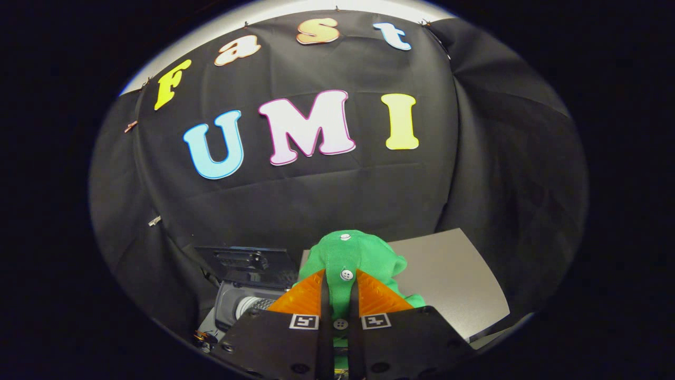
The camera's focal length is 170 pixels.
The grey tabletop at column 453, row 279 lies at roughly 25.1 cm from the camera.
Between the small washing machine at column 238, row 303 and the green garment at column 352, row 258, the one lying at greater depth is the small washing machine.
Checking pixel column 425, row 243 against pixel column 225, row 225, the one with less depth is pixel column 425, row 243.
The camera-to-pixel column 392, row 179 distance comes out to 78.8 cm.
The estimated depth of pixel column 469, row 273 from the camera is 25.0 cm.
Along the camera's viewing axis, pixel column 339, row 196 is 79.3 cm out.
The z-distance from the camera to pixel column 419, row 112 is 63.5 cm.
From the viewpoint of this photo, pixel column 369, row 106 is 62.1 cm away.
